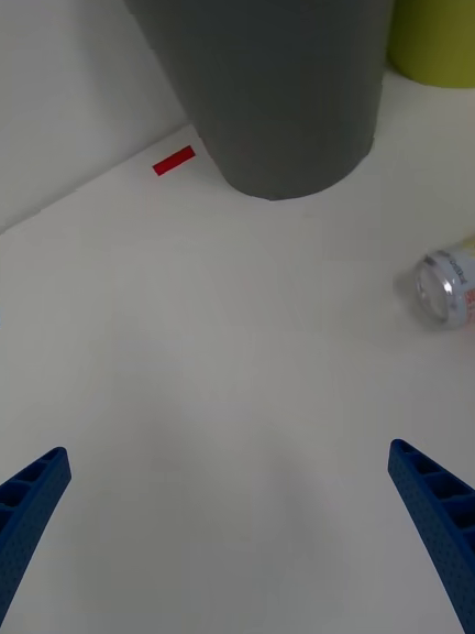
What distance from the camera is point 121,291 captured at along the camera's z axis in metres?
0.401

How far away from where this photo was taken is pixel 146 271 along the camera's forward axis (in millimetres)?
403

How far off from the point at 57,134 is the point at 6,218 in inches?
4.45

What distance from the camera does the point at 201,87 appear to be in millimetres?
302

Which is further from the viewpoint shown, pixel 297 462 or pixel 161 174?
pixel 161 174

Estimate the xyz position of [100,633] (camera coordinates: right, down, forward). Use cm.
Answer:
(-9.1, 21.0, 27.6)

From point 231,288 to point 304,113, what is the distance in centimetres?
14.4

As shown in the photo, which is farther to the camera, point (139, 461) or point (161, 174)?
point (161, 174)

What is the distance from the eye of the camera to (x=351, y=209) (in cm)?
37.6

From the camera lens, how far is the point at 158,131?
46.9 cm

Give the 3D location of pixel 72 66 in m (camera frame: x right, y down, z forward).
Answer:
(-0.146, -0.221, 0.385)

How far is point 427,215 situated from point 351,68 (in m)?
0.128

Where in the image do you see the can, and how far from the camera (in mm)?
(461, 291), 271 mm

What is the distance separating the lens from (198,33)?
25.7cm

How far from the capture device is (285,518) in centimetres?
28.0

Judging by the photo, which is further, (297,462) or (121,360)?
(121,360)

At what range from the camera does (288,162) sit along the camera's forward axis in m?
0.354

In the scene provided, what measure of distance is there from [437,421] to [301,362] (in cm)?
10.0
